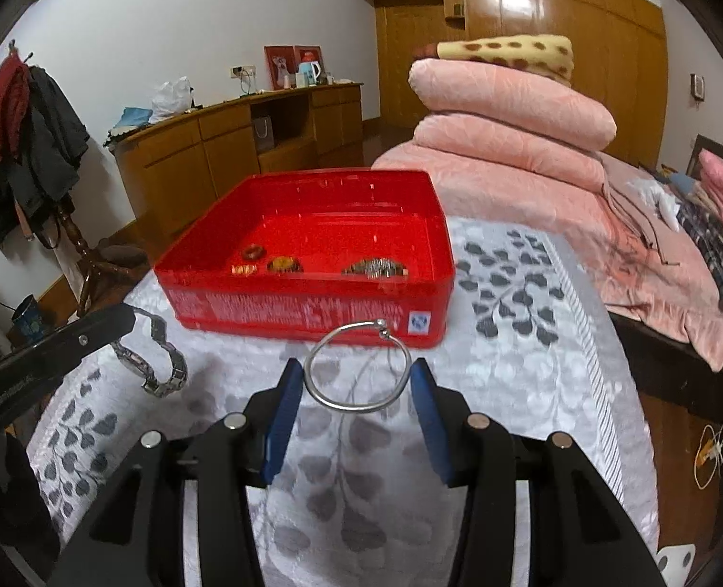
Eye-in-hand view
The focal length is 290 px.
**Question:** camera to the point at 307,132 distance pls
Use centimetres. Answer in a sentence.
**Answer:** The point at 307,132 sits about 203.0 centimeters away.

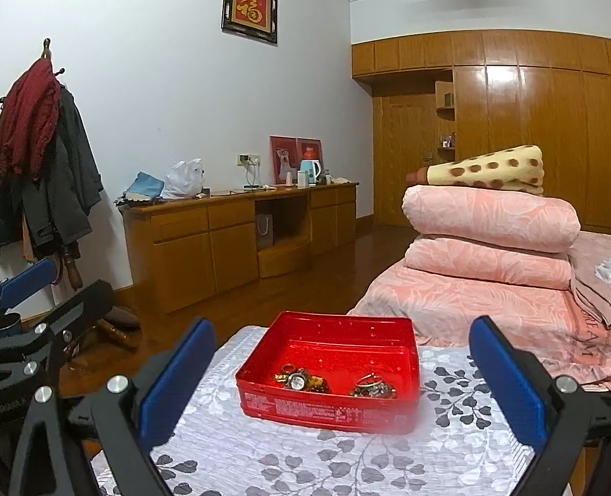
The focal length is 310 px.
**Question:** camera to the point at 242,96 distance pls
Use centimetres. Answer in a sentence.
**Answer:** The point at 242,96 sits about 234.7 centimeters away.

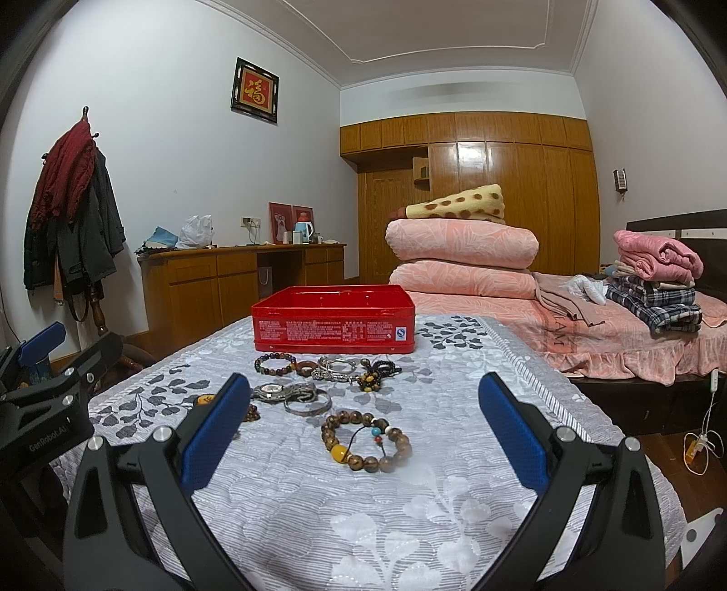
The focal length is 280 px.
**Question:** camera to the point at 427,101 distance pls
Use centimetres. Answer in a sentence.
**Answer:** The point at 427,101 sits about 311.2 centimeters away.

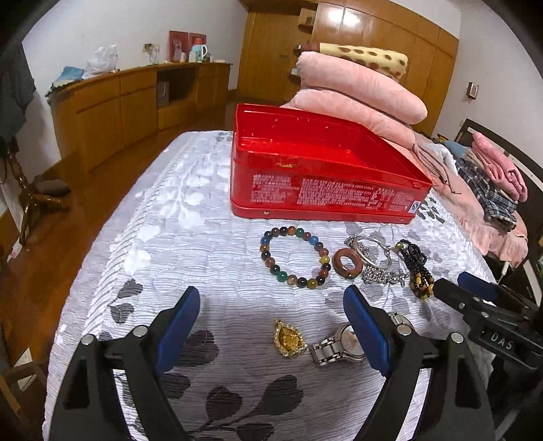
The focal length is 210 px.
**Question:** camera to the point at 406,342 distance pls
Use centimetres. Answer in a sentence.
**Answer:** The point at 406,342 sits about 6.1 centimeters away.

